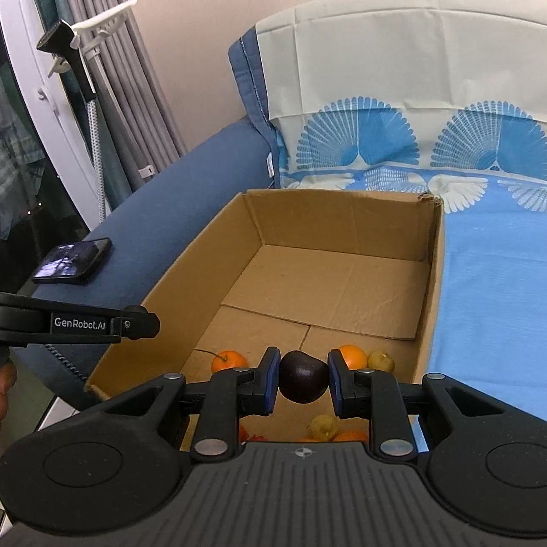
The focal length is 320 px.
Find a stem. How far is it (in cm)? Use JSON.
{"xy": [223, 357], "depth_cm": 32.2}
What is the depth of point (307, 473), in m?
0.05
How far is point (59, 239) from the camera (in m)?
1.30
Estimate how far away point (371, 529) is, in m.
0.04
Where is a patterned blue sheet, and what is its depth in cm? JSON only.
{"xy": [539, 316], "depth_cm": 32.2}
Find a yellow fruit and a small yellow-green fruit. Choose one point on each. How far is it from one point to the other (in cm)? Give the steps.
Yellow fruit: at (322, 427), depth ≈ 25.6 cm
Small yellow-green fruit: at (381, 361), depth ≈ 29.5 cm
Difference in the image plane ≈ 7.8 cm
Depth difference = 29.5 - 25.6 = 3.9 cm
Straight-line distance = sqrt(difference in the image plane^2 + depth difference^2) = sqrt(7.8^2 + 3.9^2) = 8.7 cm
